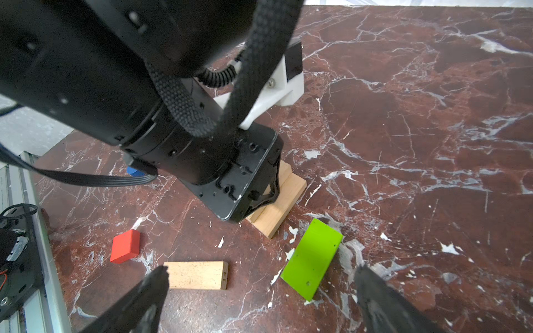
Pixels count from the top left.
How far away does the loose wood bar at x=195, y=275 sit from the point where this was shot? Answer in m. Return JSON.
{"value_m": 0.202}
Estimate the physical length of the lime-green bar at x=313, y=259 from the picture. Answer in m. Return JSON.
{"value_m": 0.060}
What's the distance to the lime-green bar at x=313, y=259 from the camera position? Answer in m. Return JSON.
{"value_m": 0.167}
